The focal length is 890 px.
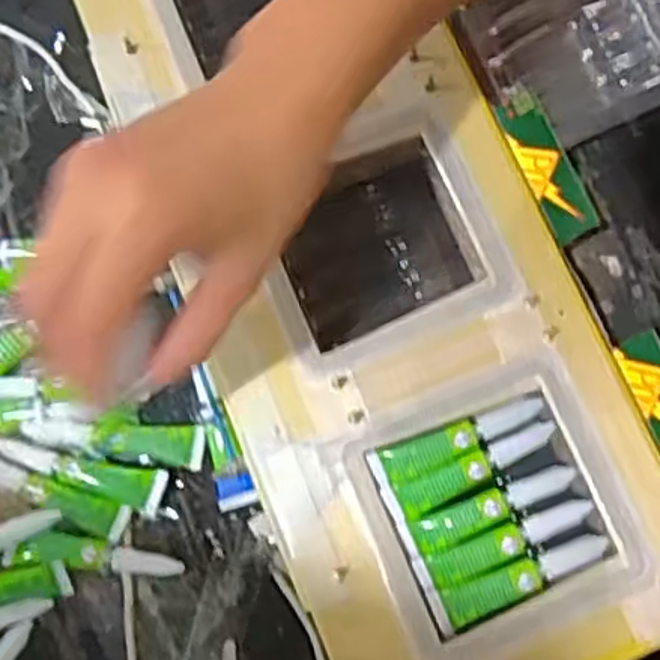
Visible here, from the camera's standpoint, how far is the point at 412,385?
1.318 ft

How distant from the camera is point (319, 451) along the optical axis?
397 millimetres

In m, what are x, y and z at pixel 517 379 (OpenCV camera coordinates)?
(0.085, 0.022, 0.400)

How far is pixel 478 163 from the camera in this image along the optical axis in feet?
1.390

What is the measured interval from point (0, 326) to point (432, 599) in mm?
250

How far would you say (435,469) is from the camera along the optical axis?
1.303 feet

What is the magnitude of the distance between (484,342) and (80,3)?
0.263 meters

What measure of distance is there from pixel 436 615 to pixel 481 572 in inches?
1.05

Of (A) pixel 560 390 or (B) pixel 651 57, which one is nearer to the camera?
(A) pixel 560 390

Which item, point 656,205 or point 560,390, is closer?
point 560,390

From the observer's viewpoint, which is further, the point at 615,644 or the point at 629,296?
the point at 629,296

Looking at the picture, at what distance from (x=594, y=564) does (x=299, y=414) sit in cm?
14.5

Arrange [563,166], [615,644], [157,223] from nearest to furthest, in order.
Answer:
[157,223], [615,644], [563,166]

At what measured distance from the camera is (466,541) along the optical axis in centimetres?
39.2

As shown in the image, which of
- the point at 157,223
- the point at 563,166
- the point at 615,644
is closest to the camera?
the point at 157,223

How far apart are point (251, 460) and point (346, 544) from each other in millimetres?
56

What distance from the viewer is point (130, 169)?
0.892 ft

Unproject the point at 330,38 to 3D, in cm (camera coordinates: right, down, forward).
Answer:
(0.0, -10.0, 30.2)

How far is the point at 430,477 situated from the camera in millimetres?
397

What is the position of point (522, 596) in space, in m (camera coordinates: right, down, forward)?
(0.083, 0.114, 0.383)

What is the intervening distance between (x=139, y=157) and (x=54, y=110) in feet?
0.763

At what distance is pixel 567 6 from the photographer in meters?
0.460

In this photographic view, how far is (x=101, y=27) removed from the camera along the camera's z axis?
0.449 meters
